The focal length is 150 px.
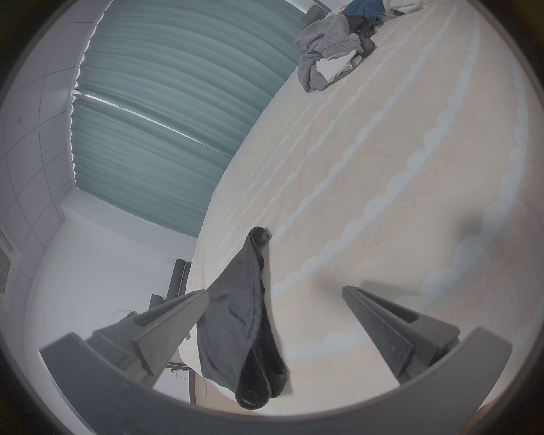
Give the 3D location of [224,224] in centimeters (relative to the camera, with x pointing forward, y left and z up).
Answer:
(51.8, 17.1, -2.4)

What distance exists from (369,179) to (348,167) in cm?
3.4

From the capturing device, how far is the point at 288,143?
31.6 centimetres

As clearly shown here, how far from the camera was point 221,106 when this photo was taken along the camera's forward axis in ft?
3.89

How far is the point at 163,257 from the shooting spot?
1984 mm

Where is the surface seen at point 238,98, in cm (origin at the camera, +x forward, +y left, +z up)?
(115.5, 31.8, 114.2)

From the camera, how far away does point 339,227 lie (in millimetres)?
137

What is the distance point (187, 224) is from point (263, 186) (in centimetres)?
228.8

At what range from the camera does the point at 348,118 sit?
0.17 m

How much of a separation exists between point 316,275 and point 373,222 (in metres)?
0.07

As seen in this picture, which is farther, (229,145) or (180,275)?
(180,275)

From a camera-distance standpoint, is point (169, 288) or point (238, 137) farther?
point (169, 288)

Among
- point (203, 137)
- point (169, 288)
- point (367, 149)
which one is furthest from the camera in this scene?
point (169, 288)

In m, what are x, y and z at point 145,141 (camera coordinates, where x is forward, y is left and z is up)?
(1.234, 1.440, 0.871)

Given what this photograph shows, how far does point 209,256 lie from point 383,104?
0.64 meters

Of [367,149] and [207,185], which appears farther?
[207,185]

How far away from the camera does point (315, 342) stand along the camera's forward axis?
10.4 centimetres

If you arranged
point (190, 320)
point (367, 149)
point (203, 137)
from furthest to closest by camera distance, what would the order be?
point (203, 137) → point (367, 149) → point (190, 320)

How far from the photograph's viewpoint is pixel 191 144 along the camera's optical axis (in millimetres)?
1384

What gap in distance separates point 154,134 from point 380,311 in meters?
2.01

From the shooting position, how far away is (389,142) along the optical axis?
11.3 centimetres

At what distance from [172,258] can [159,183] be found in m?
1.18

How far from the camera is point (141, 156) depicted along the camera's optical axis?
1334 millimetres
